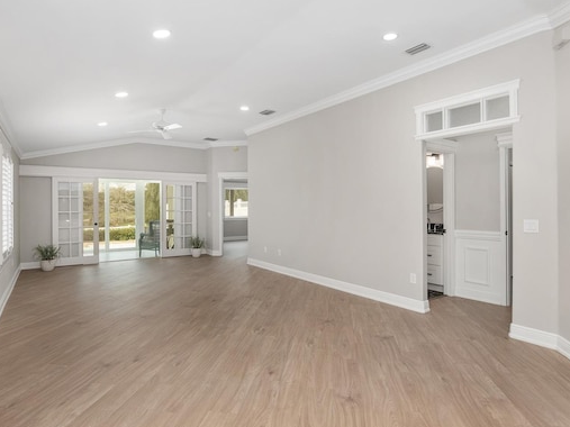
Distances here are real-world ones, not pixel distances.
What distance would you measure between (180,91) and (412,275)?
3926 millimetres

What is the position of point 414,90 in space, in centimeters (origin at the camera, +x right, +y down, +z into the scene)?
(161, -154, 484)

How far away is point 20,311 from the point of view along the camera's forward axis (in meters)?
4.94

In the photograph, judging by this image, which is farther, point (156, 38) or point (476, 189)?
point (476, 189)

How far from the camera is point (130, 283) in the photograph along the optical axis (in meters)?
6.71

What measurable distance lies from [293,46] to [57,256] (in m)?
7.12

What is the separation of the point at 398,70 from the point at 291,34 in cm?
176

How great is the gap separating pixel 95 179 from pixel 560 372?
29.9ft

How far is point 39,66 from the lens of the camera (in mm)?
3587

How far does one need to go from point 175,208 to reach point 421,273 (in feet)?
23.1

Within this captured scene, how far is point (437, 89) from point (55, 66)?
409 centimetres

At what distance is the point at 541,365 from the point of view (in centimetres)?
324

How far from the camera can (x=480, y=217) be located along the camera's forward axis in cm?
541

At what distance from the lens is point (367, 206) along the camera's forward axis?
553cm

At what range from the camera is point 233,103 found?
6270mm

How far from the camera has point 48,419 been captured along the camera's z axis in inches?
96.0

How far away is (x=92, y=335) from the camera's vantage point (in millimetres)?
4034

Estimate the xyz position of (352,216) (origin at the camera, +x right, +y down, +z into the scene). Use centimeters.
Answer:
(100, 4, 580)

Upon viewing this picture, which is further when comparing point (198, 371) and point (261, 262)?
point (261, 262)

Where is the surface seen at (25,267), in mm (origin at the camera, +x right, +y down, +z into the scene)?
(-5498, 1152, 8184)

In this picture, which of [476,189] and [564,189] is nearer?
[564,189]

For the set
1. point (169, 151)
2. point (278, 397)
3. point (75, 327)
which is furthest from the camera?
point (169, 151)

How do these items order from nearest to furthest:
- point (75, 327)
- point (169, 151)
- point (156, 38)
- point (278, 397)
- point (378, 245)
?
1. point (278, 397)
2. point (156, 38)
3. point (75, 327)
4. point (378, 245)
5. point (169, 151)
